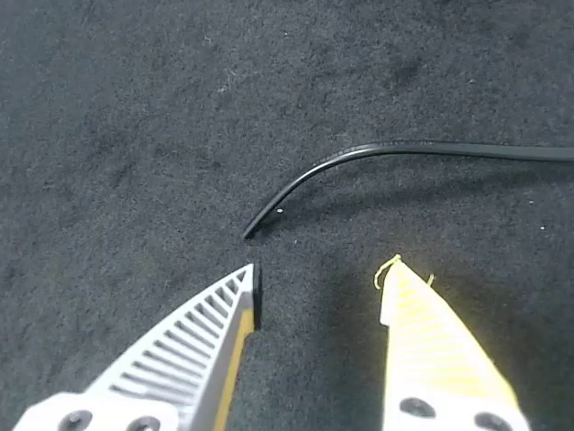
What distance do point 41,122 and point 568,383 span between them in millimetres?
234

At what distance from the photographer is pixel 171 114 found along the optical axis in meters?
0.184

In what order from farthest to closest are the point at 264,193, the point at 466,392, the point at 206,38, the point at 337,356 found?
1. the point at 206,38
2. the point at 264,193
3. the point at 337,356
4. the point at 466,392

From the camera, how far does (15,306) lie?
0.173m

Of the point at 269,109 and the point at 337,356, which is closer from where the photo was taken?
the point at 337,356

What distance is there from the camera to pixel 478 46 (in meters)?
0.163

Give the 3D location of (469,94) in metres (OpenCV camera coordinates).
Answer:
(0.069, -0.046, 0.159)

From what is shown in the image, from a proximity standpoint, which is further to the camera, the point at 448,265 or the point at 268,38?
the point at 268,38

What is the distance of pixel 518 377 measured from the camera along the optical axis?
13.4cm

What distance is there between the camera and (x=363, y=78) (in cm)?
17.0

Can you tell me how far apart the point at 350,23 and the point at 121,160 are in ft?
0.378

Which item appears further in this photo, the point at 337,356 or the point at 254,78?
the point at 254,78

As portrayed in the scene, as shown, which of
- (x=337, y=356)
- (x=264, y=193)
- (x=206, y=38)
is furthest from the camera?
(x=206, y=38)

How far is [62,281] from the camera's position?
6.76 inches

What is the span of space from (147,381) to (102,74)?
16.1cm

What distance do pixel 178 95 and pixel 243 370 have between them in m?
0.119

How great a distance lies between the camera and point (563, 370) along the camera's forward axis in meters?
0.132

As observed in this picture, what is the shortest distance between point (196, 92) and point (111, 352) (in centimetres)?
11.3

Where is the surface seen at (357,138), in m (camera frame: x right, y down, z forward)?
(0.028, -0.030, 0.164)

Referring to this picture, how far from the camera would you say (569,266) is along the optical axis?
0.139m

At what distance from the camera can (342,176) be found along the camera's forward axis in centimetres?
16.1

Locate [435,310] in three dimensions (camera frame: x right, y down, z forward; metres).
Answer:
(0.035, 0.022, 0.100)

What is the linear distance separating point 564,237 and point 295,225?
0.091m
